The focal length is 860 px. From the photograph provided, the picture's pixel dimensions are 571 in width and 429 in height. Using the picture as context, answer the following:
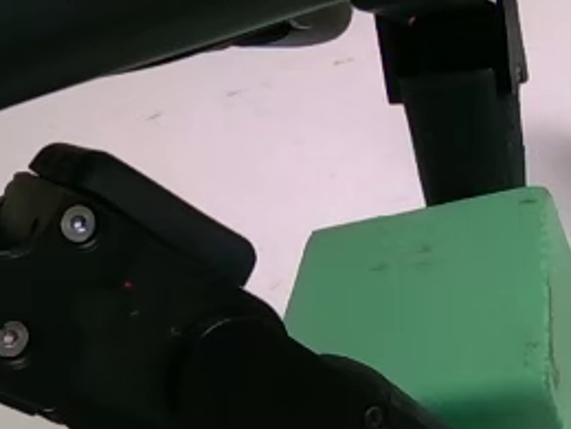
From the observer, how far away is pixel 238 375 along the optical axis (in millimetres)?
96

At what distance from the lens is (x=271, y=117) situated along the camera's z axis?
0.439 m

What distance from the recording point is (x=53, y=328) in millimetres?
87

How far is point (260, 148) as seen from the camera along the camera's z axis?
42.2 centimetres

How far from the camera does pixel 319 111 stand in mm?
432

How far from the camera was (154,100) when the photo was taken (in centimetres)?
48.7

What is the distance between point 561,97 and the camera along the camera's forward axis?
0.394 meters
